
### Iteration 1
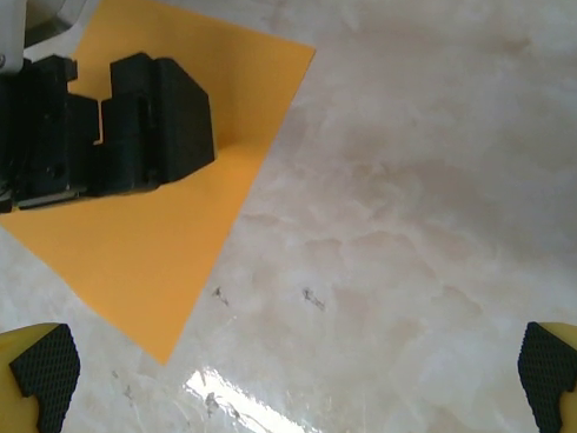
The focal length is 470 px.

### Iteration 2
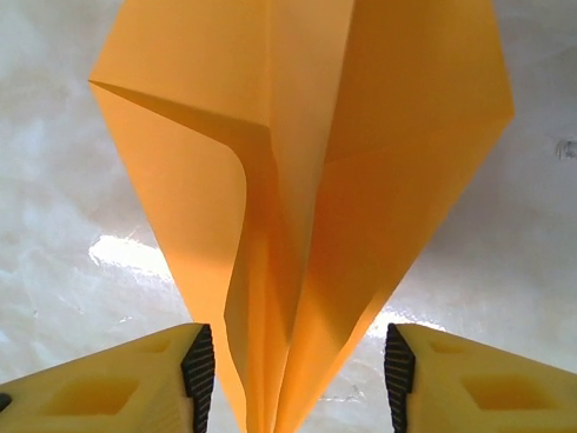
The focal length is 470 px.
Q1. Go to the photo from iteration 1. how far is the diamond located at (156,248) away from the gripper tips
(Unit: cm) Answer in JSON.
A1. {"estimate_cm": 20.2}

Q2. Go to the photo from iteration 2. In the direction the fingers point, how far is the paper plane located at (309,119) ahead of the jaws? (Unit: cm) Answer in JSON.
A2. {"estimate_cm": 4.0}

